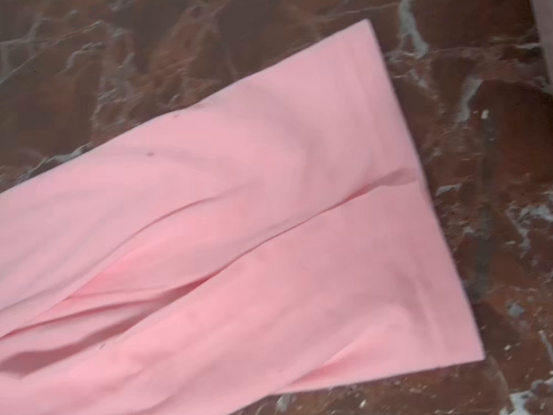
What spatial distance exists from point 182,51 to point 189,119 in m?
0.06

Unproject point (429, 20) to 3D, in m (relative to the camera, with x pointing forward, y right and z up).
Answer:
(0.261, 0.102, 0.115)

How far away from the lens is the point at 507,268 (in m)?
0.20

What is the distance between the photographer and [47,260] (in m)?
0.29

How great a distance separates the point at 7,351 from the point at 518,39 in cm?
41.1

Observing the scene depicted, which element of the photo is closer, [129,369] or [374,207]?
[374,207]

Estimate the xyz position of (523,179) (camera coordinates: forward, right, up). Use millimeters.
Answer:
(216, 143, 14)

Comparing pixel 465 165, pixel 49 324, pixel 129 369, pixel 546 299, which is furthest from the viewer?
pixel 49 324

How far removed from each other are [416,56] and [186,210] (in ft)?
0.60

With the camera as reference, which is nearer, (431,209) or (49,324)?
(431,209)

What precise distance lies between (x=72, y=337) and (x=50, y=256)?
6.4cm

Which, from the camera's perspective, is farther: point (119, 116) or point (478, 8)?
point (119, 116)

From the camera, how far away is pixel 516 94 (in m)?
0.23

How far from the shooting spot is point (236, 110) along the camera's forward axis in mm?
276

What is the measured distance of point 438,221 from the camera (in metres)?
0.22

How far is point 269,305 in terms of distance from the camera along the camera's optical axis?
0.24m

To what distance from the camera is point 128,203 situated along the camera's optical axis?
284mm

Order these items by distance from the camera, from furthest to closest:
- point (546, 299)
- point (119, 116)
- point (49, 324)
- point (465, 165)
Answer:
1. point (119, 116)
2. point (49, 324)
3. point (465, 165)
4. point (546, 299)

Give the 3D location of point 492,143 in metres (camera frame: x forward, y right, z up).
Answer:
(0.227, 0.130, 0.035)

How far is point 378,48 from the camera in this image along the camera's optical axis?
254mm

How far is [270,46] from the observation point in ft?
0.96

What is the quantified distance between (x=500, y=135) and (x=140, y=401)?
0.28m

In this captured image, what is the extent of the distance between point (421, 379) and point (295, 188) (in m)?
0.13
